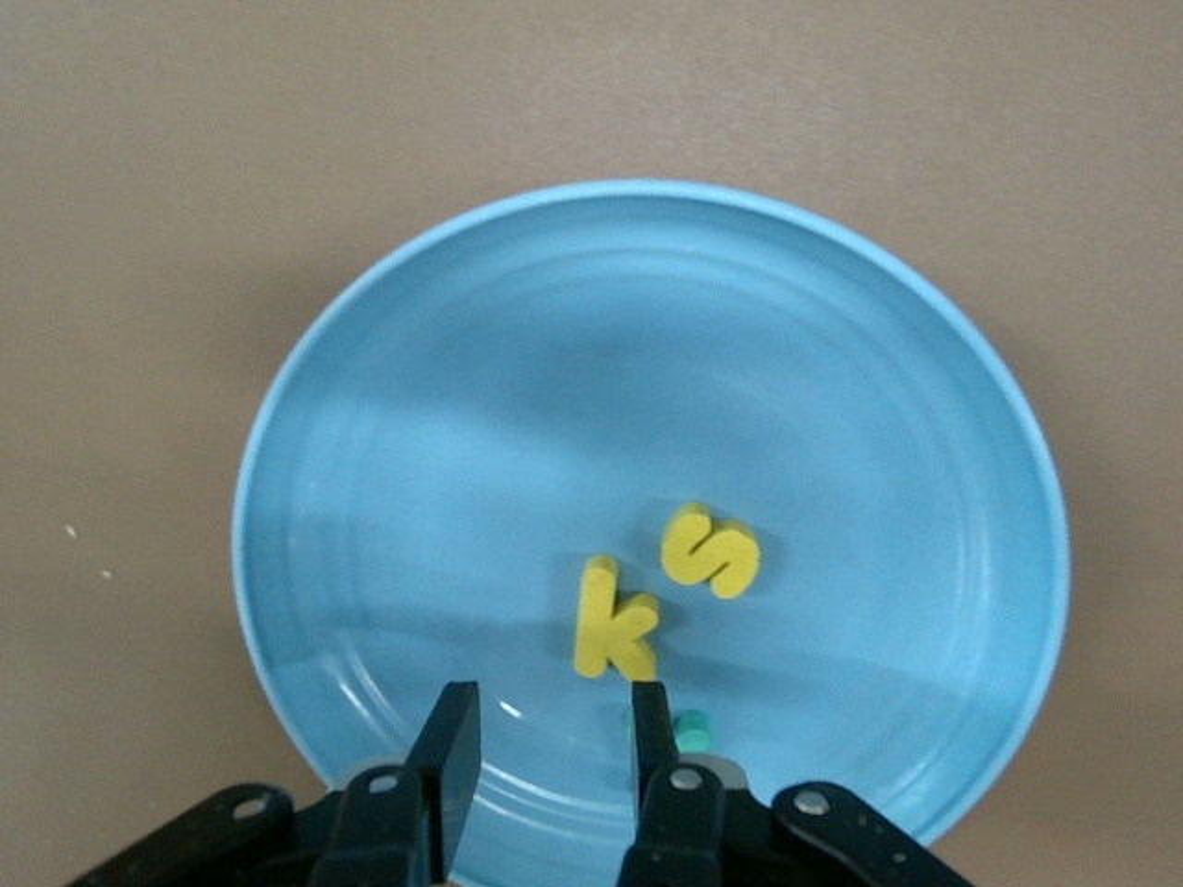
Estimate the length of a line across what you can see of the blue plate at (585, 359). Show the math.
True size ≈ 19.0 cm
Edges: (238, 583), (1054, 472)
Apparent size = √((1054 − 238)² + (583 − 472)²) = 824 px
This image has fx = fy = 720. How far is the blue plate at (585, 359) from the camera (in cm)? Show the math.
Distance from the camera = focal length × true size / apparent size = 720 × 19.0 / 824 = 16.6 cm
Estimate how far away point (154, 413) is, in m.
0.195
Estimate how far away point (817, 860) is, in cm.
9.9
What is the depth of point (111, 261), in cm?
18.4
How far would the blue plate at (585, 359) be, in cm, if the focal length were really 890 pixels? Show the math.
Distance from the camera = focal length × true size / apparent size = 890 × 19.0 / 824 = 20.5 cm
